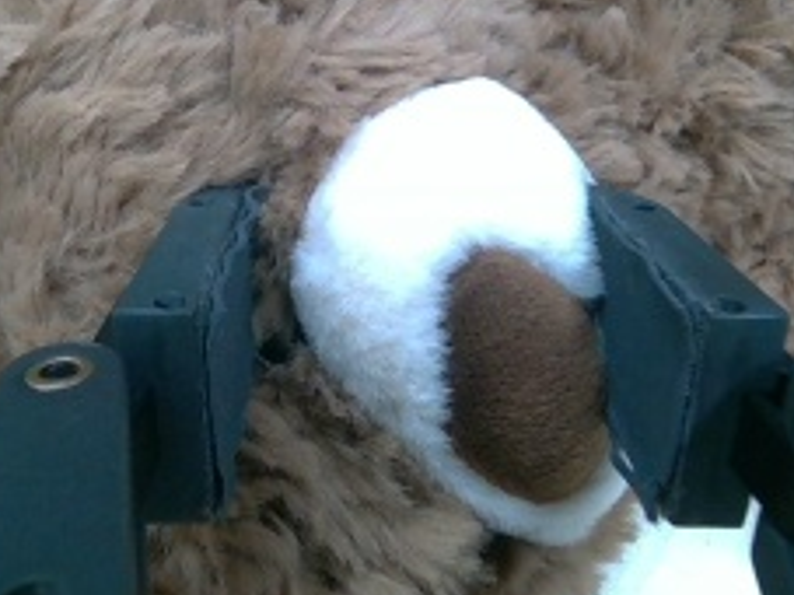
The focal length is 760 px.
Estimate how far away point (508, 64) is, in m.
0.101
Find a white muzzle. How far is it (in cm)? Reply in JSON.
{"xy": [445, 264], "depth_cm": 8.1}
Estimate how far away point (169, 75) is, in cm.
9.5
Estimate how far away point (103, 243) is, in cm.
9.0
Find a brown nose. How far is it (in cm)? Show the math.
Position in the image: (522, 369)
Edges: (515, 252), (530, 500)
Apparent span = √((530 - 515)² + (500 - 252)²) = 248 px
True span ≈ 2.7 cm
Depth = focal length · true span / apparent span = 760 · 2.7 / 248 = 8.3 cm
